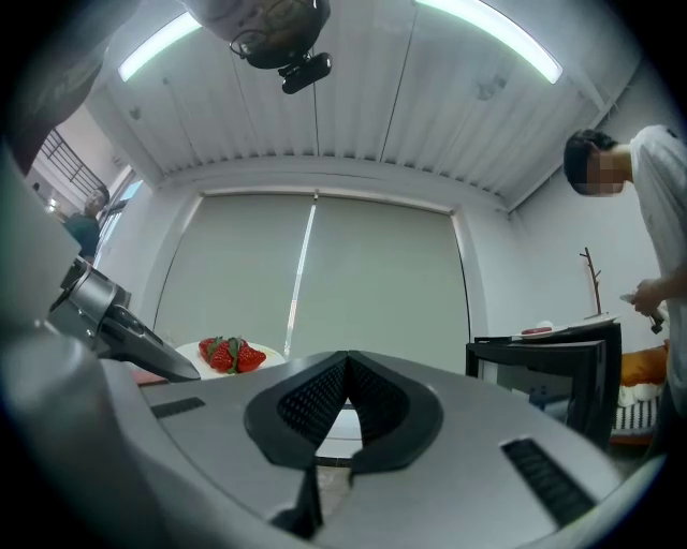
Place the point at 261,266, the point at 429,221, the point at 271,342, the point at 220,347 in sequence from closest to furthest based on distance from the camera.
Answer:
the point at 220,347 < the point at 271,342 < the point at 261,266 < the point at 429,221

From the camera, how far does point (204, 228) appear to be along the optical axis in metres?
1.60

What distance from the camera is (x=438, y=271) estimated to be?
157.2 centimetres

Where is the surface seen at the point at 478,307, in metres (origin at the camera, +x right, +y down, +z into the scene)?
(1.269, 0.352, 1.331)

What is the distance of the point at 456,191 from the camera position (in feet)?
5.61

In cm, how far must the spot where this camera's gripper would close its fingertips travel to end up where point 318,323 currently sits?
130.9

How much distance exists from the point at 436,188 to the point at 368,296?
1.55 metres

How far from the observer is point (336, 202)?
1823 millimetres

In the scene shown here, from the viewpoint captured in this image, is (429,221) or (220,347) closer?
(220,347)

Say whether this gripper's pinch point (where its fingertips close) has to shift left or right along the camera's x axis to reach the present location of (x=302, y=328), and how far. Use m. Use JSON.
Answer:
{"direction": "left", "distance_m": 0.388}

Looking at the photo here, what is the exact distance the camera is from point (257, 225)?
165.1 cm

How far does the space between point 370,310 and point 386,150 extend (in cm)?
172.6

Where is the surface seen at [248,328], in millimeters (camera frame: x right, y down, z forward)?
(-894, 512, 1273)

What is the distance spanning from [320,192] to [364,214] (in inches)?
23.74

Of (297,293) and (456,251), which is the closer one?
(297,293)

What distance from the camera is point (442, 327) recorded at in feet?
4.46

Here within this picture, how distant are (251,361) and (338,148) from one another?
81.74 inches

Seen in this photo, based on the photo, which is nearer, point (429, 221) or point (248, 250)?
point (248, 250)

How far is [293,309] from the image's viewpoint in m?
1.36

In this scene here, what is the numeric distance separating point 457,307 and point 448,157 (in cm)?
168.5

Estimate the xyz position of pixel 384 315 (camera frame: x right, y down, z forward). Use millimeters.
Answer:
(316, 390, 1381)

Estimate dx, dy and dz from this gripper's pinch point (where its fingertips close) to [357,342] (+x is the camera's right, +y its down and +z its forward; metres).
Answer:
(0.084, 0.541, 1.182)

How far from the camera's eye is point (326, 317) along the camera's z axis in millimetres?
1350

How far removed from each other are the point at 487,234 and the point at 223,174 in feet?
11.27

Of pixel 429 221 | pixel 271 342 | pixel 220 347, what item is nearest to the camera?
pixel 220 347

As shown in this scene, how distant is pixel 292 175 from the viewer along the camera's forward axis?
67.29 inches

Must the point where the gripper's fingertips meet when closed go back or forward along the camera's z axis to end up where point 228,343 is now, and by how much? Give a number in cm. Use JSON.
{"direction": "forward", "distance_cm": 5.4}
